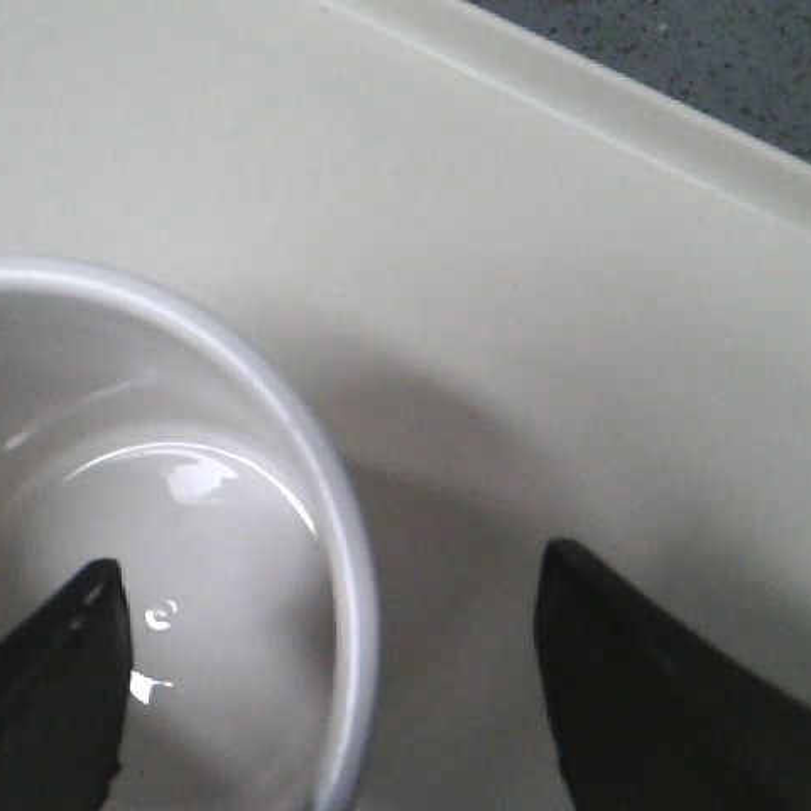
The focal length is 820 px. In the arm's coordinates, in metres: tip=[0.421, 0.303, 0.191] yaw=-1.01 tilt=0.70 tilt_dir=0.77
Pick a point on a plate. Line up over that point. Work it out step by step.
Plate: pixel (553, 303)
Where the gripper would land: (343, 612)
Gap right in the picture ≈ 0.040 m
Gap up in the picture ≈ 0.068 m
Picture right, in the arm's axes = (cos(yaw), sin(yaw)) = (cos(-1.01), sin(-1.01)) = (0.532, -0.847)
Picture up, in the arm's axes = (-sin(yaw), cos(yaw)) = (0.847, 0.532)
Move = gap right · picture right + gap up · picture up = 0.040 · (0.532, -0.847) + 0.068 · (0.847, 0.532) = (0.079, 0.002) m
Goal = tip + move = (0.421, 0.303) + (0.079, 0.002) = (0.500, 0.305) m
Length of the move = √(0.079² + 0.002²) = 0.079 m
Lined up before the move (within 0.02 m)? 0.079 ≥ 0.02, so no
